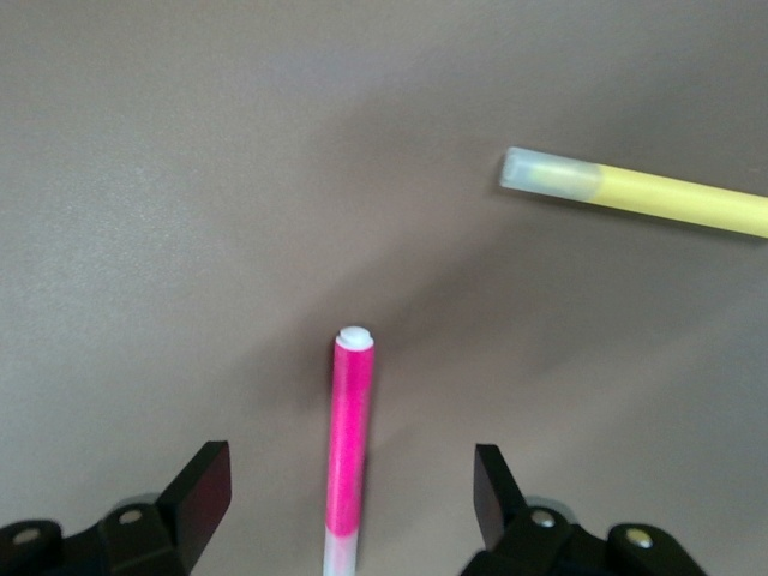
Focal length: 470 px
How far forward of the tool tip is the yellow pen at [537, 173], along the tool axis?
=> Around 2.5 centimeters to go.
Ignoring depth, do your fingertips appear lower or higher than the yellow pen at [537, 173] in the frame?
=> In the frame, the fingertips appear lower than the yellow pen at [537, 173].
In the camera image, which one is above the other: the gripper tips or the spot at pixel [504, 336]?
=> In the camera image, the spot at pixel [504, 336] is above the gripper tips.
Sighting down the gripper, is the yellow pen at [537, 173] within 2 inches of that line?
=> No.
